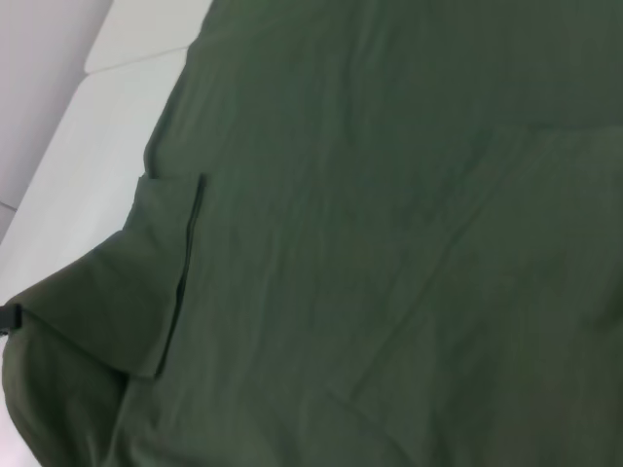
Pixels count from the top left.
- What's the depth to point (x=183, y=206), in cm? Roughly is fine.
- Somewhere near 53 centimeters.
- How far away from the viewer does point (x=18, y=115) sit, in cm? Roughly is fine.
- Looks like 86 centimeters.
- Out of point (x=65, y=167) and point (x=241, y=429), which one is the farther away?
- It's point (x=65, y=167).
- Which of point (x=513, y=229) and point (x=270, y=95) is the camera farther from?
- It's point (x=270, y=95).
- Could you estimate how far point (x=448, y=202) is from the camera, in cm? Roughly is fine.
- It's about 35 centimeters away.
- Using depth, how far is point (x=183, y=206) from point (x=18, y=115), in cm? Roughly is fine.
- Just about 48 centimeters.
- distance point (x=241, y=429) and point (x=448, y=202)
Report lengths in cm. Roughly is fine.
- About 19 centimeters apart.
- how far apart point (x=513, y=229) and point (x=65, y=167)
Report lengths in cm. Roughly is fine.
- It's about 62 centimeters.
